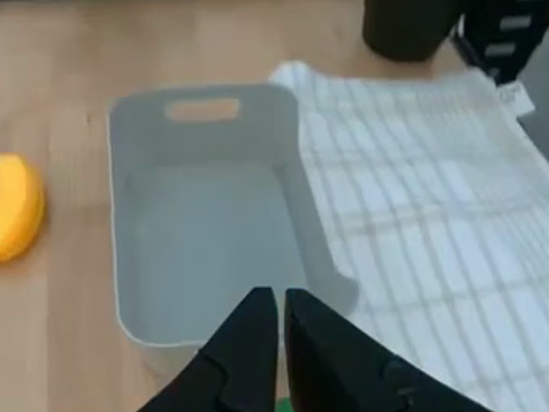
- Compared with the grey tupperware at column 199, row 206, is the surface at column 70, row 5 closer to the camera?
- no
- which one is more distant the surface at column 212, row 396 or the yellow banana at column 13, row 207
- the yellow banana at column 13, row 207
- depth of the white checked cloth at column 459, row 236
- 40.0 cm
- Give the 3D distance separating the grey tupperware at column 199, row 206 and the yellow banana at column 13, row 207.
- 13.6 cm
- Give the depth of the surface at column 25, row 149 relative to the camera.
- 42.6 cm
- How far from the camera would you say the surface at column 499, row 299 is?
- 37.6 cm
